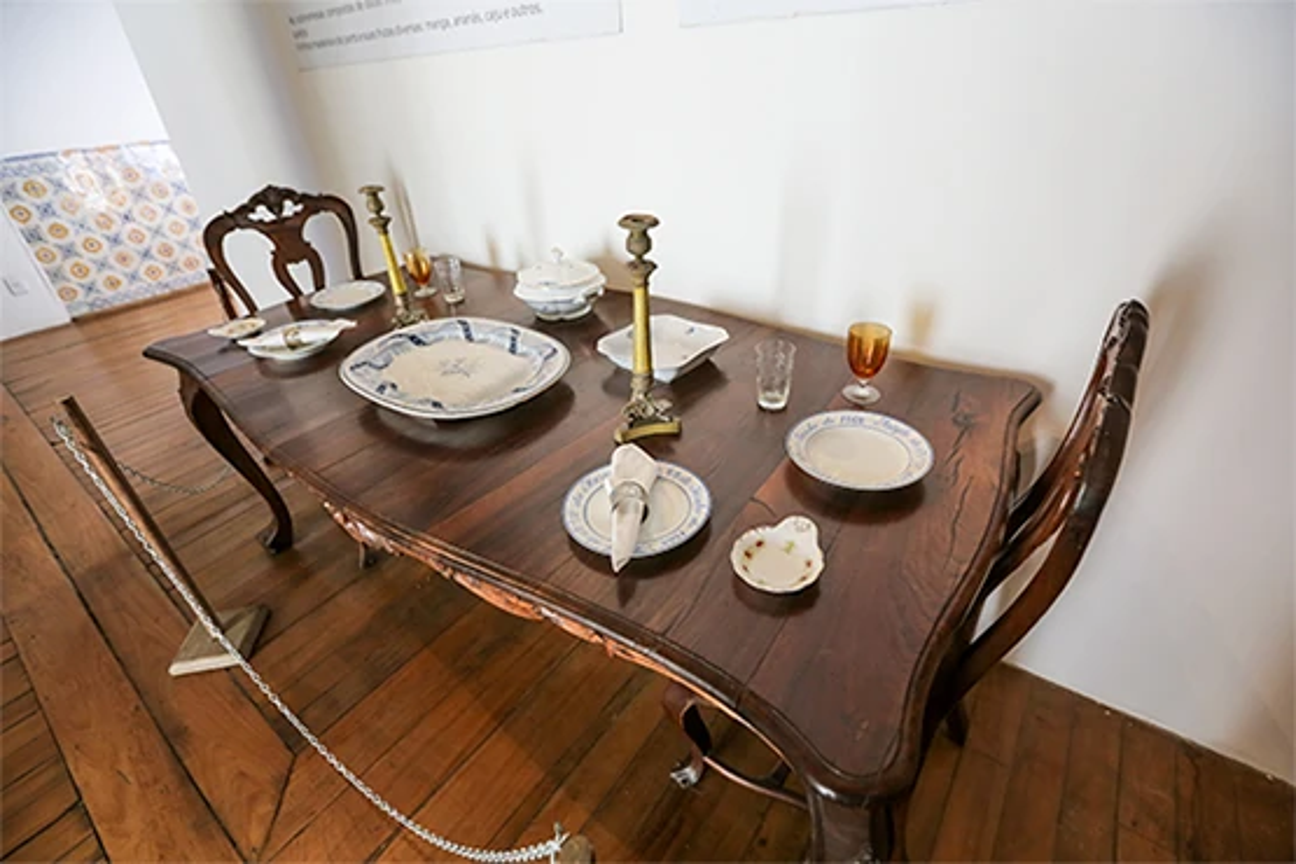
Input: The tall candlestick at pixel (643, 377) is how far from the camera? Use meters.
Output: 1.112 m
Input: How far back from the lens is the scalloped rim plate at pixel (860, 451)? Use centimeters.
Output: 106.7 cm
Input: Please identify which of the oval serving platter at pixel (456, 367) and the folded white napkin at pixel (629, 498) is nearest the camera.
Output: the folded white napkin
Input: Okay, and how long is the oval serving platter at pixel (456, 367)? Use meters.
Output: 0.456 m
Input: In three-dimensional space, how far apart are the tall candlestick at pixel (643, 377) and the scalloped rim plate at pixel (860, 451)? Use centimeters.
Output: 37.0 cm
